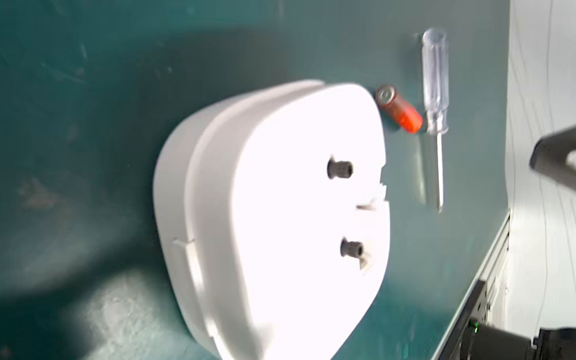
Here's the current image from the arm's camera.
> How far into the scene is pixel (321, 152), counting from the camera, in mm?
113 mm
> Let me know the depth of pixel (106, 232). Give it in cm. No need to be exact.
10 cm
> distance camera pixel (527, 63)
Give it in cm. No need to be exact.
56 cm
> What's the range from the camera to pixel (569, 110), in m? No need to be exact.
0.56 m
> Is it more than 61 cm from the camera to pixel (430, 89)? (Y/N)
N
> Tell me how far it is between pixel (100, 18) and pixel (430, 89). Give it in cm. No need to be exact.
24 cm
